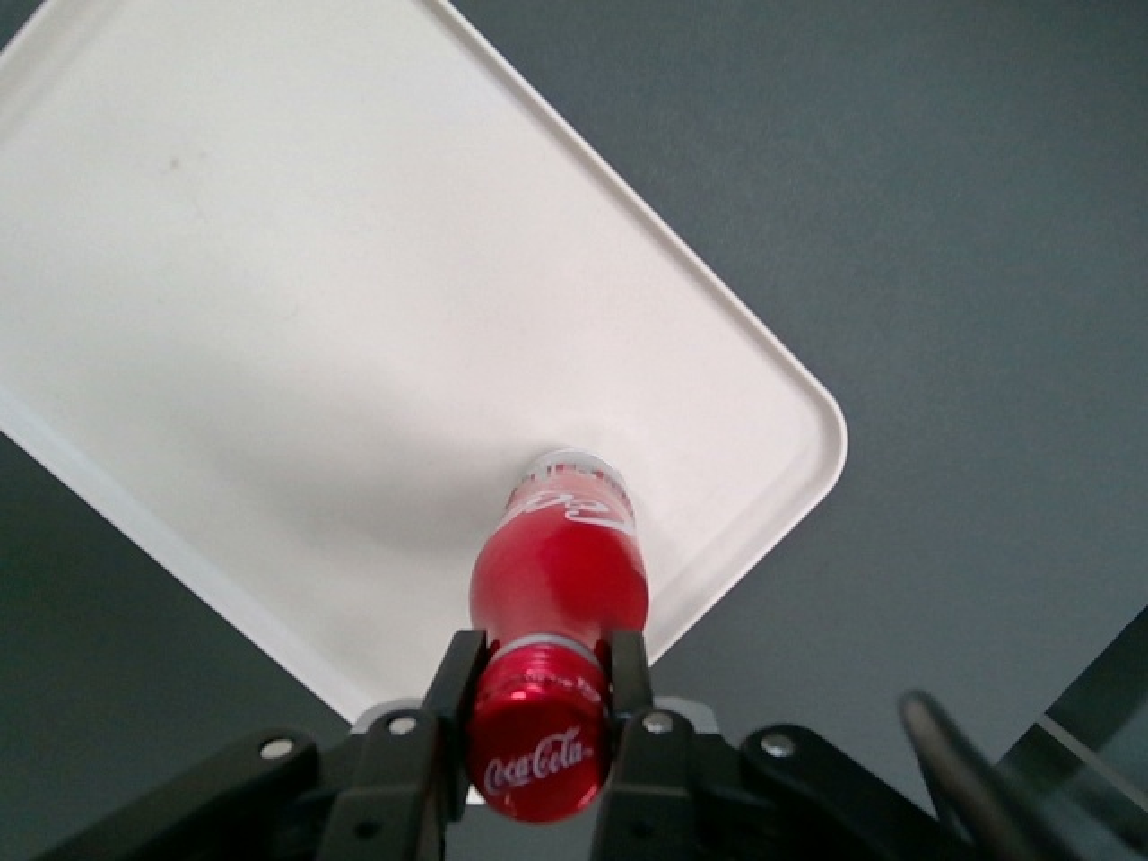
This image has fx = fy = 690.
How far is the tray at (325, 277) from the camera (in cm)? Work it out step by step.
Real size: about 25.6 cm
Edges: (140, 544), (562, 121)
Size in pixels = sqrt((562 - 140)^2 + (544 - 121)^2) = 598 px
Distance from the camera = focal length * real size / size in pixels = 690 * 25.6 / 598 = 29.5 cm
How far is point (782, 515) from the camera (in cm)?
31.1
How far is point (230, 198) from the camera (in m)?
0.282
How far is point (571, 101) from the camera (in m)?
0.282
